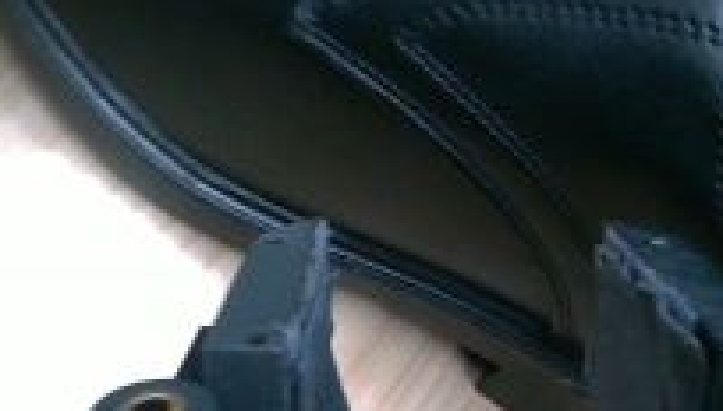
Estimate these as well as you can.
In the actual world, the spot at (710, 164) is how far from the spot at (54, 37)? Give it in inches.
5.2
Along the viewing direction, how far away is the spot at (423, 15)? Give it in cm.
13.1
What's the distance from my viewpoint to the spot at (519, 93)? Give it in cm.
12.8
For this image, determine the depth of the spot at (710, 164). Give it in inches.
4.4
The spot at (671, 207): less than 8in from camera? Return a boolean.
true
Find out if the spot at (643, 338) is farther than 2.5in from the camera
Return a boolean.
true
